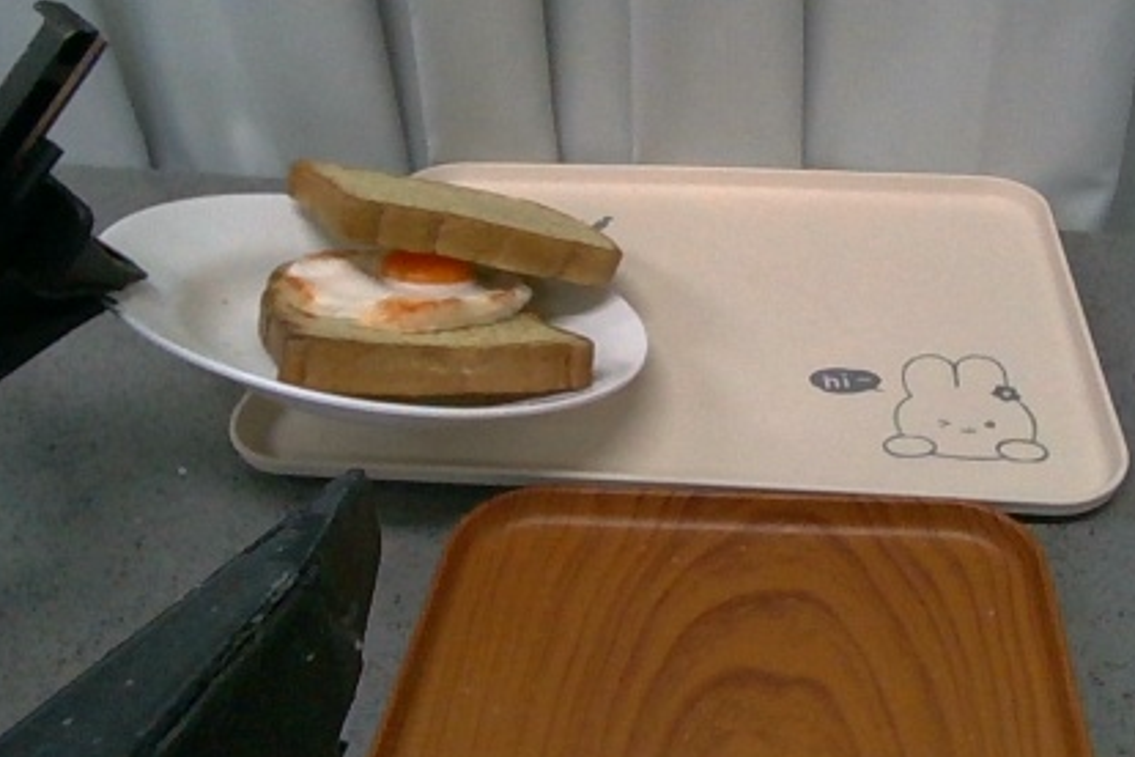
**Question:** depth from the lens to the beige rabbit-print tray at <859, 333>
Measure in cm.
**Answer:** 53.4 centimeters.

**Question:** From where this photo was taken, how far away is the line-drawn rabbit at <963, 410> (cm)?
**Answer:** 48.5 centimeters.

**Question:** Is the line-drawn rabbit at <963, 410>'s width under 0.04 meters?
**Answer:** No.

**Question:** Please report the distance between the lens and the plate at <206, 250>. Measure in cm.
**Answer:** 46.5 centimeters.

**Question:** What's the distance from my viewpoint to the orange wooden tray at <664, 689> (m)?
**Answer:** 0.365 meters.

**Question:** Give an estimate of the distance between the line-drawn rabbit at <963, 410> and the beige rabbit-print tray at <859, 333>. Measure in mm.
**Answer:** 70 millimeters.

